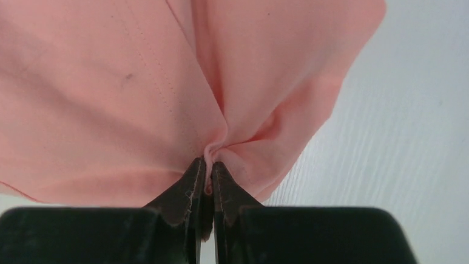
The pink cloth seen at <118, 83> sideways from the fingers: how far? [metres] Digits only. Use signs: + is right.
-0.050

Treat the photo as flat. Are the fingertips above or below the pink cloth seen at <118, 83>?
below

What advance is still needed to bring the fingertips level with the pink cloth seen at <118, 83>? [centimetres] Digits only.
3.3

